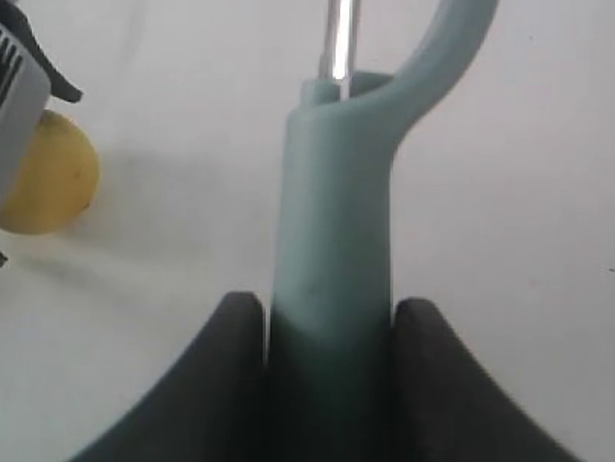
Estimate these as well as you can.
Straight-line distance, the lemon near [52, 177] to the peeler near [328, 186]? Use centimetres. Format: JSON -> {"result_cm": 26.5}
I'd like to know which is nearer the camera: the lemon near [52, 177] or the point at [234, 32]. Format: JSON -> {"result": "lemon near [52, 177]"}
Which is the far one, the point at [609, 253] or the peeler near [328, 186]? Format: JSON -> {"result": "point at [609, 253]"}
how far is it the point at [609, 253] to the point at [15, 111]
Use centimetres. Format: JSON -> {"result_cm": 29.7}
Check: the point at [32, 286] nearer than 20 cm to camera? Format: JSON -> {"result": false}
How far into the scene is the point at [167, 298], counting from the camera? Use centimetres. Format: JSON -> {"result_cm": 36.6}
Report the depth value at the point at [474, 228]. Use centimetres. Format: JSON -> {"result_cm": 38.9}
